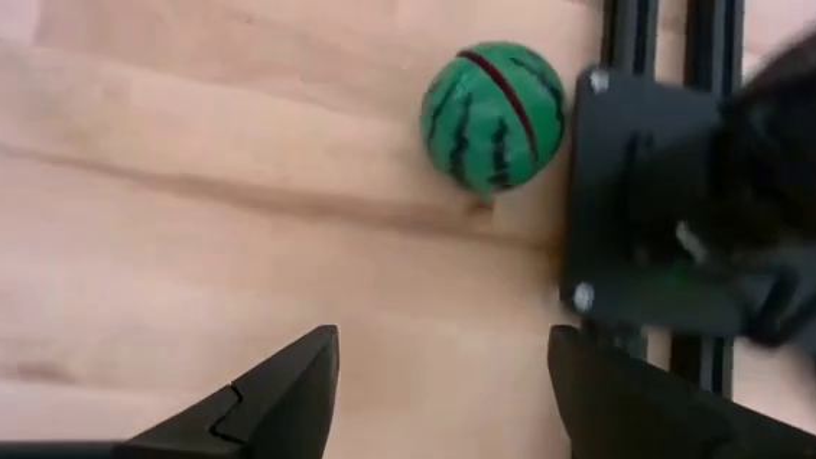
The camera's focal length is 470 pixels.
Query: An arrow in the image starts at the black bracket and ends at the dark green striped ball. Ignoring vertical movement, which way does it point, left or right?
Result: Left.
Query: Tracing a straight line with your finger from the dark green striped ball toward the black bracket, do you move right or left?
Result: Right.
